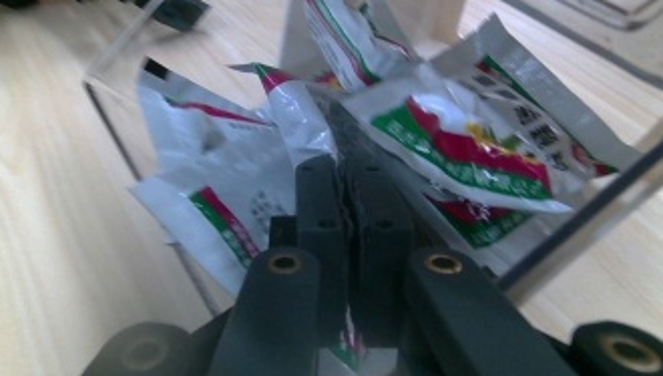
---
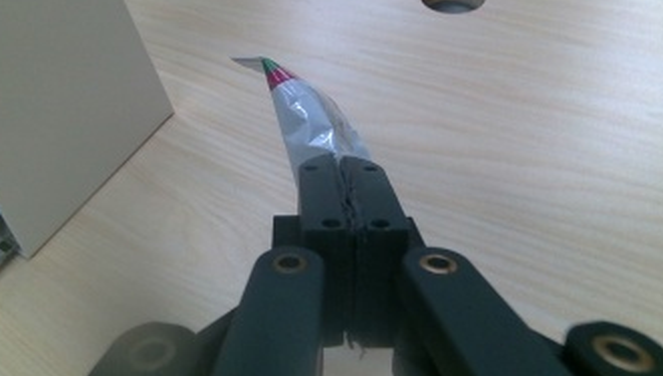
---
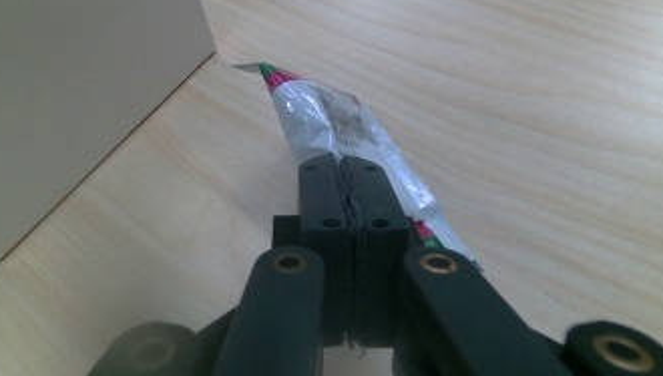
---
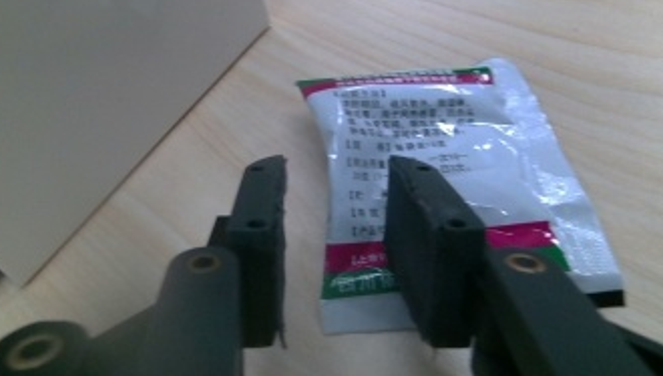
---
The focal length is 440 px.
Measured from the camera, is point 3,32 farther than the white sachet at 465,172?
No.
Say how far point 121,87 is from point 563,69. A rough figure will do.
About 137 mm.
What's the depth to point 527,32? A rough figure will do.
About 151 mm.
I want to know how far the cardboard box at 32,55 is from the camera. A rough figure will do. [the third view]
About 128 mm.
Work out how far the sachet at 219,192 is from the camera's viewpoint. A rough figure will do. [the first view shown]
About 113 mm.
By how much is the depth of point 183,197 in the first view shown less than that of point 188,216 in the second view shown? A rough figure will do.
132 mm.
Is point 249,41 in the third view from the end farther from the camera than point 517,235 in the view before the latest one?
Yes.
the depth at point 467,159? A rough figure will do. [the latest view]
About 121 mm.
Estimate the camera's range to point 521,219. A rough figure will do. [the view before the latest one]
About 153 mm.
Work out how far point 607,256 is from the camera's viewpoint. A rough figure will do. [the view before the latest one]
About 146 mm.
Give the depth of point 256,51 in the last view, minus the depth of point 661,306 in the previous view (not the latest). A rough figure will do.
26 mm.
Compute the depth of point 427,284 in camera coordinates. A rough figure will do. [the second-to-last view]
About 68 mm.
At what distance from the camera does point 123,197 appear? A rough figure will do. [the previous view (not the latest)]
About 165 mm.
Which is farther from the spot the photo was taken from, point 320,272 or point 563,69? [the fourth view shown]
Point 563,69.
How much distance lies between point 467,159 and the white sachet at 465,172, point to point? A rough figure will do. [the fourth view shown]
About 4 mm.
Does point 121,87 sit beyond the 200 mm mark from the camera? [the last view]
No.
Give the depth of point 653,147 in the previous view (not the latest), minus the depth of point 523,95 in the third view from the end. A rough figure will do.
-111 mm.
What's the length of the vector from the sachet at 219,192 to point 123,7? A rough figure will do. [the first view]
About 240 mm.
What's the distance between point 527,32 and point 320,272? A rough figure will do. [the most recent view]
About 107 mm.
